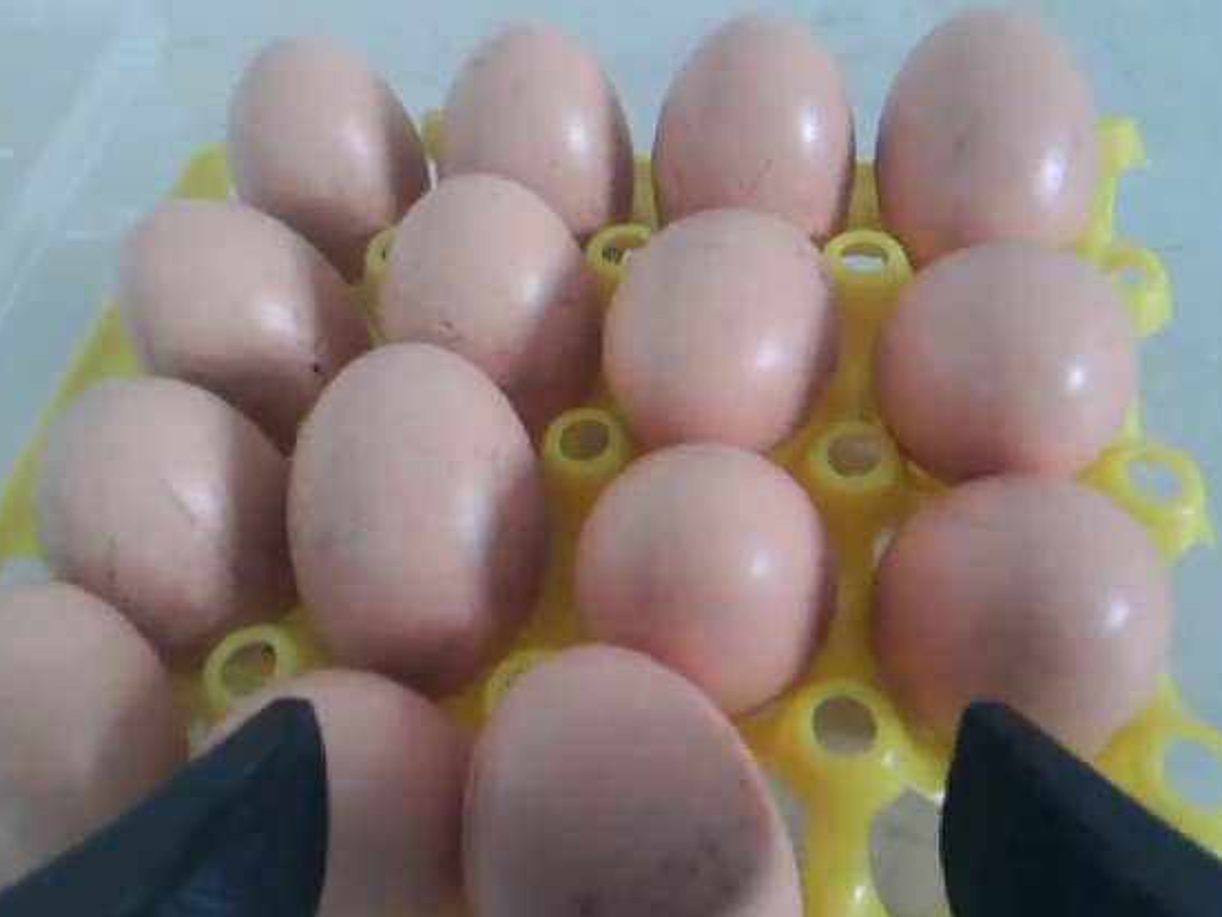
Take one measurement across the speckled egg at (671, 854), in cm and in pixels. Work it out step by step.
True size ≈ 4.3 cm
Opposite edges: (463, 854), (793, 854)
Apparent size = 793 − 463 = 330 px
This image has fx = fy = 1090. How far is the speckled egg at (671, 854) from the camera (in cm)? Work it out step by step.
Depth = focal length × true size ÷ apparent size = 1090 × 4.3 ÷ 330 = 14.2 cm
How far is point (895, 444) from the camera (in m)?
0.19
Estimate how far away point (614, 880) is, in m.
0.13
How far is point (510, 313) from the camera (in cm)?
19.5
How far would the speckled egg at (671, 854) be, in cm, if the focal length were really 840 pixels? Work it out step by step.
Depth = focal length × true size ÷ apparent size = 840 × 4.3 ÷ 330 = 10.9 cm
